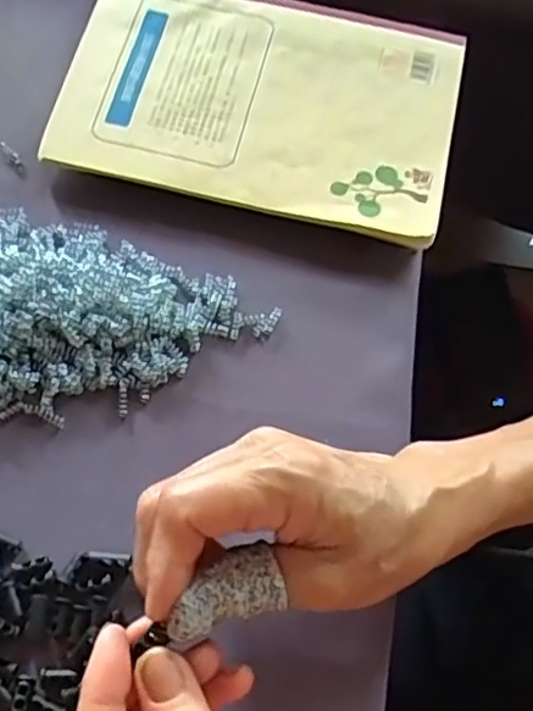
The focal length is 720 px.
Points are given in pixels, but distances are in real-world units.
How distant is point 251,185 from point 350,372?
0.358 feet

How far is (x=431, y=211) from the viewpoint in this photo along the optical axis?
1.226ft

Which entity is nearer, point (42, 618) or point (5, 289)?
point (42, 618)

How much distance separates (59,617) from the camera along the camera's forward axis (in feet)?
0.938

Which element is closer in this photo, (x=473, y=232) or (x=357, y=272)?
(x=357, y=272)

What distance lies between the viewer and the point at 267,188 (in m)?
0.376

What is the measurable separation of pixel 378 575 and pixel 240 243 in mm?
195

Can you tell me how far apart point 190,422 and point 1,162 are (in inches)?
7.11

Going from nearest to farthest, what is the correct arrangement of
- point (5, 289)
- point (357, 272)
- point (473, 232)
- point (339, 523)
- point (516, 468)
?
point (339, 523)
point (516, 468)
point (5, 289)
point (357, 272)
point (473, 232)

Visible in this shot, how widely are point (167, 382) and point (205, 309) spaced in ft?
0.139

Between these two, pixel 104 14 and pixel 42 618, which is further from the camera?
pixel 104 14

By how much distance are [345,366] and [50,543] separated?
0.531 feet

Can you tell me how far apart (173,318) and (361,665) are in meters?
0.177

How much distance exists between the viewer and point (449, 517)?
25.5 centimetres

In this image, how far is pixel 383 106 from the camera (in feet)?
1.330

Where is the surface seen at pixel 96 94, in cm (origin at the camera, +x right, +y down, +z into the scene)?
(-9.0, -13.6, 38.3)

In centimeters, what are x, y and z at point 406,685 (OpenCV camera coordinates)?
(9.3, 22.2, 47.1)

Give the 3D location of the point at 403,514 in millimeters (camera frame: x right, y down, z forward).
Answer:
(46, 54, 244)

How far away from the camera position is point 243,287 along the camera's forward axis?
1.204 ft

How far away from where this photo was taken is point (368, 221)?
0.371 meters

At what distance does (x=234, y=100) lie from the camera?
0.397m

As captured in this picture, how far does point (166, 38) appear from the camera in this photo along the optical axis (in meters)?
0.417

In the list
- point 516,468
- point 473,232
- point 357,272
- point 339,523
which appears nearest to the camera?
point 339,523
